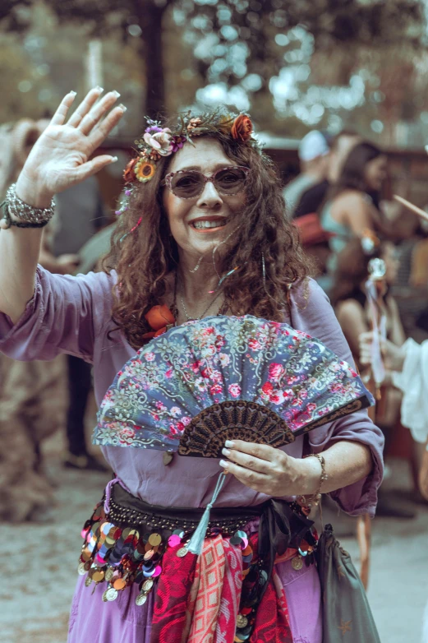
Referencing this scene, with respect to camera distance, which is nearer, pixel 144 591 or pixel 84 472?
pixel 144 591

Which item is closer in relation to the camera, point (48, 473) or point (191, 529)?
point (191, 529)

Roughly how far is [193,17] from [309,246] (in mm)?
2221

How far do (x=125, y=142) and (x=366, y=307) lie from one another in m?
2.77

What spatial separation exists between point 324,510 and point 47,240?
2908mm

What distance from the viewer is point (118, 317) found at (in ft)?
7.02

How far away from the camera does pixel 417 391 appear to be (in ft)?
12.3

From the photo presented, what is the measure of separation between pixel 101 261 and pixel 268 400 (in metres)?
0.78

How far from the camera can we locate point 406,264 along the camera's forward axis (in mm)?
10890

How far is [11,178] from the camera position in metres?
5.37

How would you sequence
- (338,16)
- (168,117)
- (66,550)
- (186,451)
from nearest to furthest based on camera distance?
1. (186,451)
2. (168,117)
3. (66,550)
4. (338,16)

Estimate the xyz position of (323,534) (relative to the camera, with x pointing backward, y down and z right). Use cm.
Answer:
(-219, 61, 31)

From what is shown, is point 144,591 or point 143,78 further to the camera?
point 143,78

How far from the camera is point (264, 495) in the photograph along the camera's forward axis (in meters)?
2.04

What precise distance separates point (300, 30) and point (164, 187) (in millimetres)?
5077

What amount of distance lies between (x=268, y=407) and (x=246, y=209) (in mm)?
600

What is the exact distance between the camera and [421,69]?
1367 centimetres

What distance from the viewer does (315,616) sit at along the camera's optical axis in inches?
82.0

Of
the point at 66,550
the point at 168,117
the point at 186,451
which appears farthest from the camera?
the point at 66,550

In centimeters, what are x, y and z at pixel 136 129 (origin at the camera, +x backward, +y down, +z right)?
(-863, -215, -87)

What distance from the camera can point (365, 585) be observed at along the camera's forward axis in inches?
151

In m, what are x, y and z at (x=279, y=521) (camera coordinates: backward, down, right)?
(-2.03, 0.53, 0.17)

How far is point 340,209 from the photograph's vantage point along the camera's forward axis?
6.00 meters
